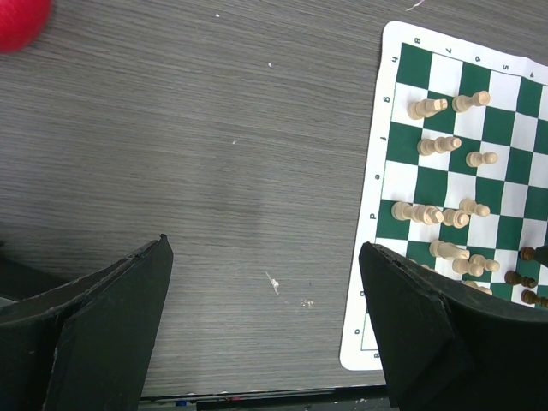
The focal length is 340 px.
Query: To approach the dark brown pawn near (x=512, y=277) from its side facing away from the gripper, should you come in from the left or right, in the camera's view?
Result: Right.
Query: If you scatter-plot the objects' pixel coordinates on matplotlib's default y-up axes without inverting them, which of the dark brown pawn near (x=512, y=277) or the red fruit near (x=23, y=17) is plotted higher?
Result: The dark brown pawn.
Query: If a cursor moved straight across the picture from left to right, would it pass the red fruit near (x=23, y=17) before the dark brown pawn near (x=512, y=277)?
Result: Yes.
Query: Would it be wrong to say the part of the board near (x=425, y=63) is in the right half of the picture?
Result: No.
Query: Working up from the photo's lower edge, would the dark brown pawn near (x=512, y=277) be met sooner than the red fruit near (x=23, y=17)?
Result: Yes.
